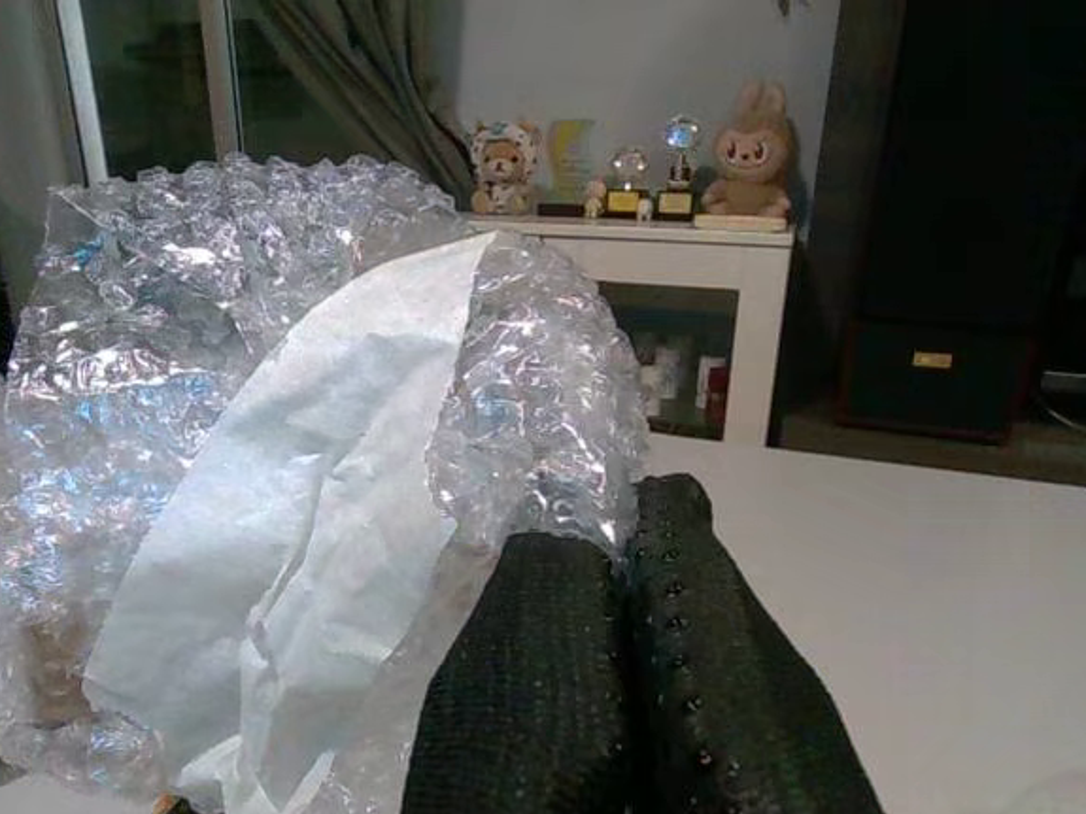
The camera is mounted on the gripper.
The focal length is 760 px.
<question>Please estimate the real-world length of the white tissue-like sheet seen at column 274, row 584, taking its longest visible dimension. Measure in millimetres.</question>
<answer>105mm.</answer>
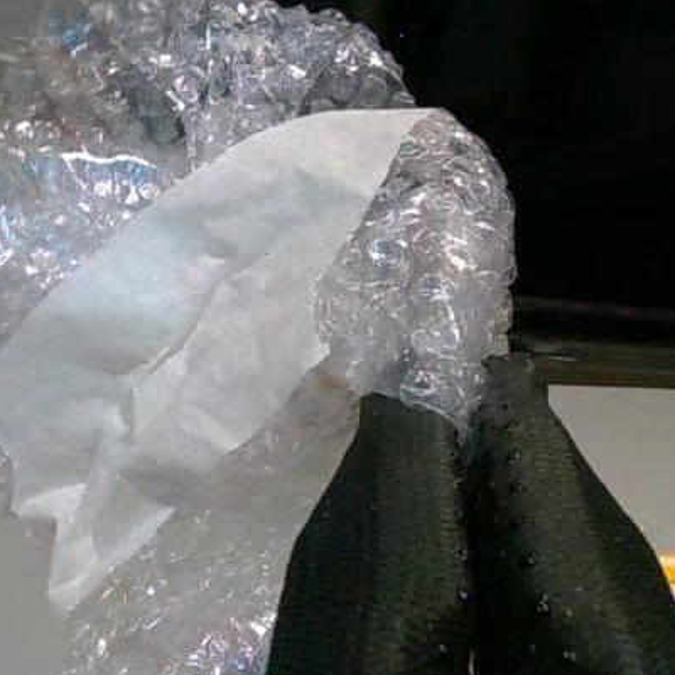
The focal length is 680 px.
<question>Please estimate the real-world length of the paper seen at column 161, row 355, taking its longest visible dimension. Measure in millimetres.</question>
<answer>104mm.</answer>
